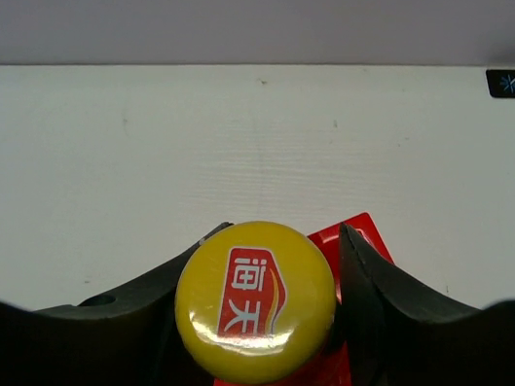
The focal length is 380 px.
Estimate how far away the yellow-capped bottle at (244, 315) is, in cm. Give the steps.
Real size ≈ 3.2 cm
Endpoints: (177, 321), (335, 309)
Size in the image = √((335 − 177)² + (321 − 309)²) = 158 px
Depth = focal length × real size ÷ size in the image = 380 × 3.2 ÷ 158 = 7.7 cm
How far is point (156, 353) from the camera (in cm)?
6.9
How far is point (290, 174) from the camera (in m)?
0.321
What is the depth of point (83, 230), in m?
0.307
